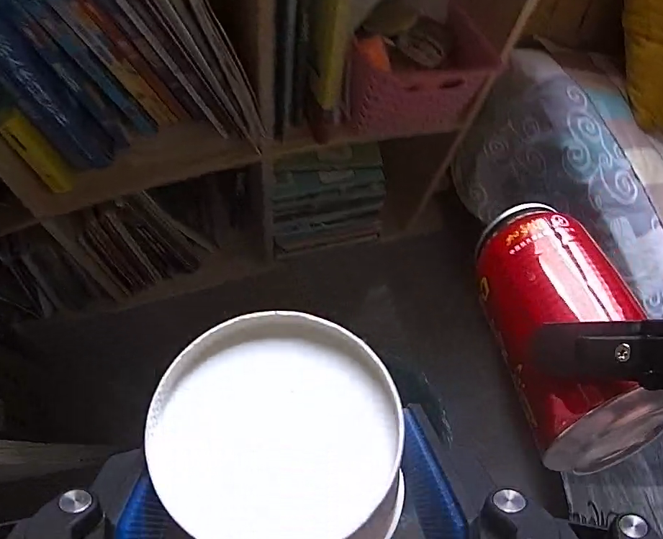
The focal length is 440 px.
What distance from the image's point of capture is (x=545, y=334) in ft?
0.444

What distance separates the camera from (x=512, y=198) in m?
0.679

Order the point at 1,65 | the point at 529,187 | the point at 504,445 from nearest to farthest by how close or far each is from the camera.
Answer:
1. the point at 1,65
2. the point at 529,187
3. the point at 504,445

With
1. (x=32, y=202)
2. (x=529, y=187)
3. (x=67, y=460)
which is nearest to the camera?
(x=32, y=202)

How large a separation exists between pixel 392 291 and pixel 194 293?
38.8 centimetres

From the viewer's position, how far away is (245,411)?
9.1cm

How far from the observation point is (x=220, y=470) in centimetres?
8.2

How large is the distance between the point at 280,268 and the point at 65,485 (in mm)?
598

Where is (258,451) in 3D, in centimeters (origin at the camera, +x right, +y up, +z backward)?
(-1.5, -3.7, -8.5)

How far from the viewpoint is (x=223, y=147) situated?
518 millimetres

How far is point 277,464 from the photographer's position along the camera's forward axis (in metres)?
0.083

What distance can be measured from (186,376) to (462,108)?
56.2 cm

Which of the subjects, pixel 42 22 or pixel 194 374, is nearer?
pixel 194 374

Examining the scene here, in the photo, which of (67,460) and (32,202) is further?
(67,460)

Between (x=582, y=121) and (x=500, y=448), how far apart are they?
1.994 feet

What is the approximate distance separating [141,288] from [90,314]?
122 mm

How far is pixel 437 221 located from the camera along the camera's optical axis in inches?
37.56

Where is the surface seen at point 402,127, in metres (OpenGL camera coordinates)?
(0.094, 0.186, -0.556)

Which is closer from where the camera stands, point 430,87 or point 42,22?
point 42,22

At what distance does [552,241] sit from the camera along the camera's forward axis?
0.543 feet

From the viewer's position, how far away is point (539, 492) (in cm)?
74.6

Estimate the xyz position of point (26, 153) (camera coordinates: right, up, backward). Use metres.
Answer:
(-0.326, 0.136, -0.388)

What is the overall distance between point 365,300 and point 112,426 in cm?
53.8
